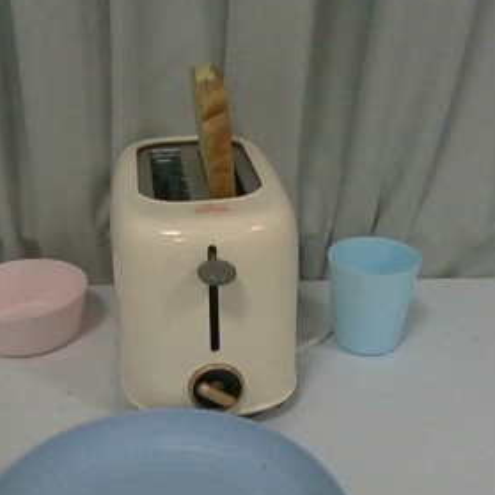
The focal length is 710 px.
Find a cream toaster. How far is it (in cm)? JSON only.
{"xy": [204, 265], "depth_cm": 44.6}
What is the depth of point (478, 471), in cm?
47.7
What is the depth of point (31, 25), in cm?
56.6
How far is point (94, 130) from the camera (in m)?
0.62
